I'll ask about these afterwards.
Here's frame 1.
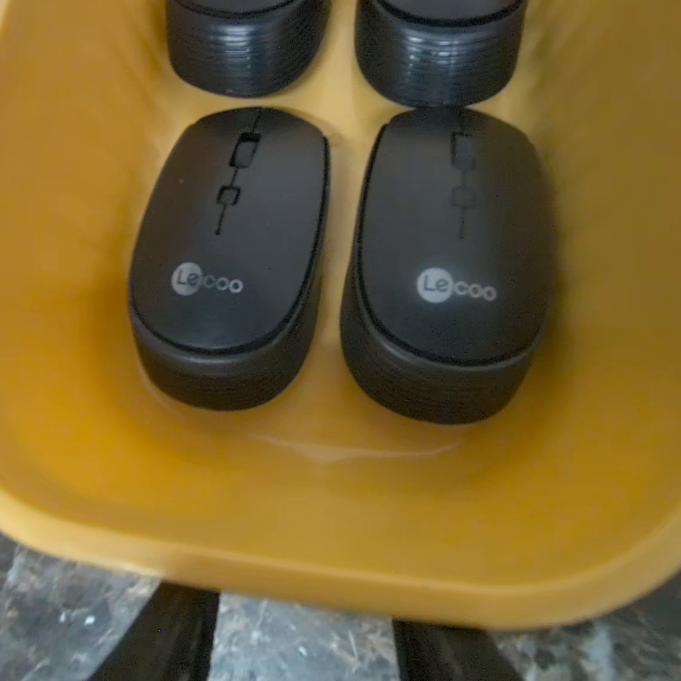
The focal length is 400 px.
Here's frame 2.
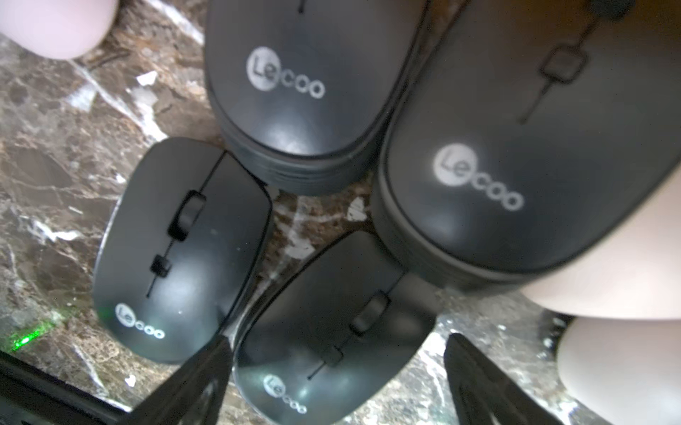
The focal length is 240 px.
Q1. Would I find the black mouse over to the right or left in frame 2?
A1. left

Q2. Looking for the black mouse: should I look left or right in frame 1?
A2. right

